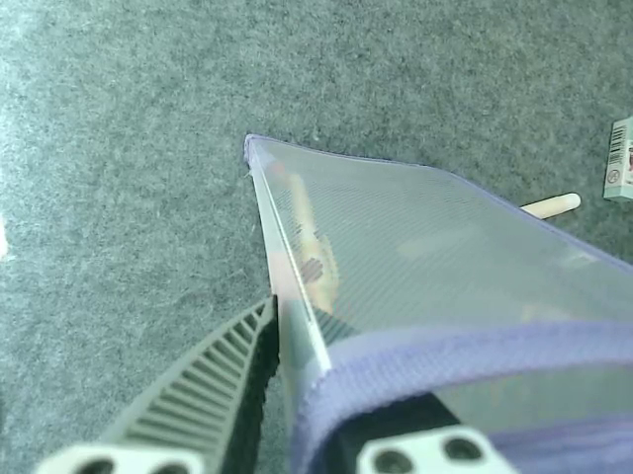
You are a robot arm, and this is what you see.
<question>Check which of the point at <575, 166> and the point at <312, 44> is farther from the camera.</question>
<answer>the point at <575, 166></answer>
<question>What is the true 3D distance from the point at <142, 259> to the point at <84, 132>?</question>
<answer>7.0 cm</answer>
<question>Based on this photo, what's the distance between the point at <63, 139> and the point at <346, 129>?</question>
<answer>14.6 cm</answer>
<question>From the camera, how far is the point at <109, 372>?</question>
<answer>24.5 cm</answer>
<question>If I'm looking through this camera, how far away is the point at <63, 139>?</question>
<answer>22.5 cm</answer>
